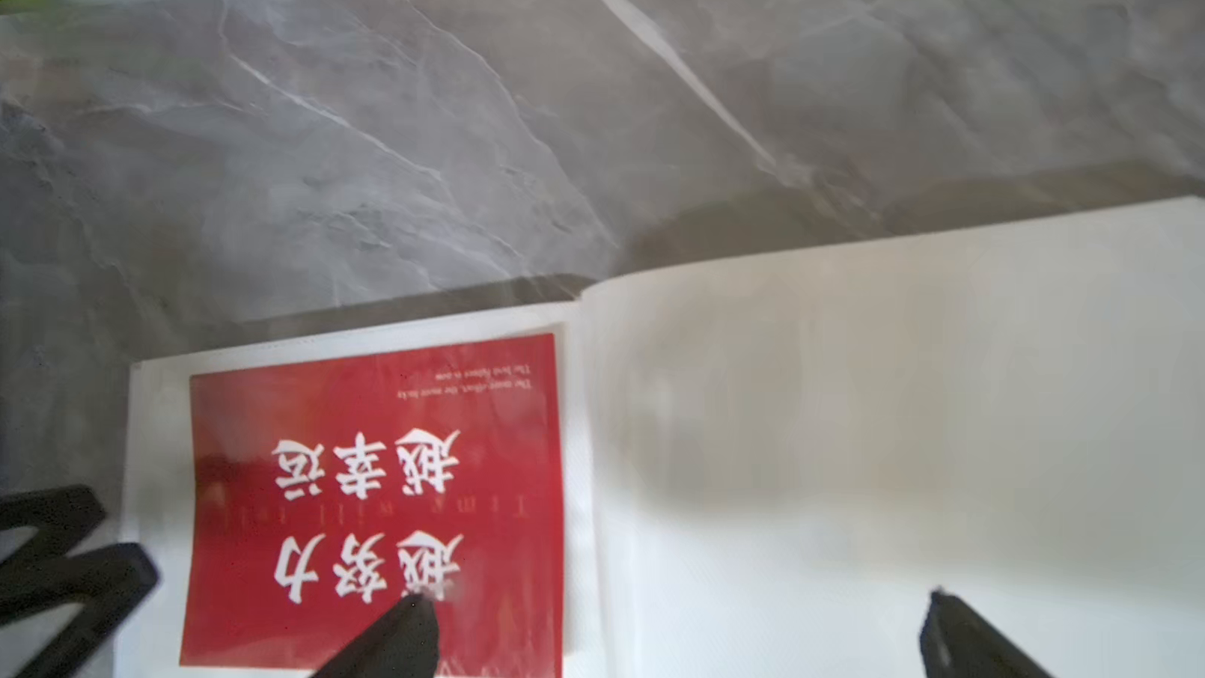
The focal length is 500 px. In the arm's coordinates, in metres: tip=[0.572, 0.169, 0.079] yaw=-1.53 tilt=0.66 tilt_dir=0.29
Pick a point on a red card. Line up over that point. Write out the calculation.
Red card: pixel (377, 471)
Spot straight below the gripper: (714, 553)
Offset right in the picture ≈ -0.112 m
Offset up in the picture ≈ 0.020 m
Picture right, in the arm's axes = (cos(yaw), sin(yaw)) = (cos(-1.53), sin(-1.53)) = (0.041, -0.999)
Picture up, in the arm's axes = (-sin(yaw), cos(yaw)) = (0.999, 0.041)
Move = offset right × picture right + offset up × picture up = -0.112 × (0.041, -0.999) + 0.020 × (0.999, 0.041) = (0.015, 0.113) m
Target = tip + move = (0.572, 0.169) + (0.015, 0.113) = (0.587, 0.282) m
Length of the move = √(0.015² + 0.113²) = 0.114 m
Lined up already (within 0.02 m)? 0.114 ≥ 0.02, so no
